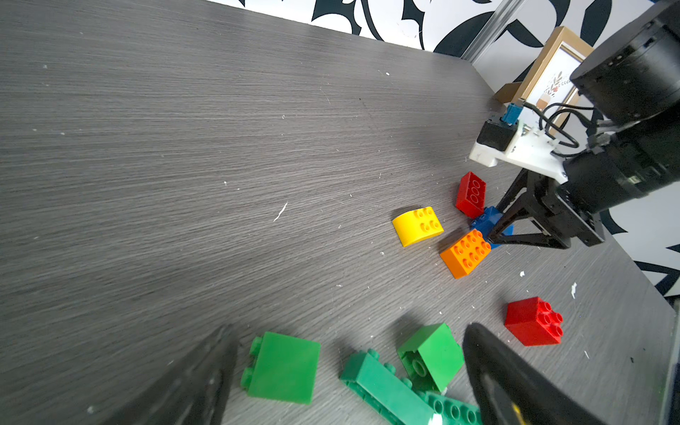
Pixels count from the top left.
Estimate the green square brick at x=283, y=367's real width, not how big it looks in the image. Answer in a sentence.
My estimate is 0.041 m.
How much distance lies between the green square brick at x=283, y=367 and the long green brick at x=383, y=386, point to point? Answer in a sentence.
It comes to 0.071 m.
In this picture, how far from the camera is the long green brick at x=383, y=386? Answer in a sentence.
The depth is 0.165 m.
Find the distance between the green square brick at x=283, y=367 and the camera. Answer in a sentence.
The depth is 0.147 m.
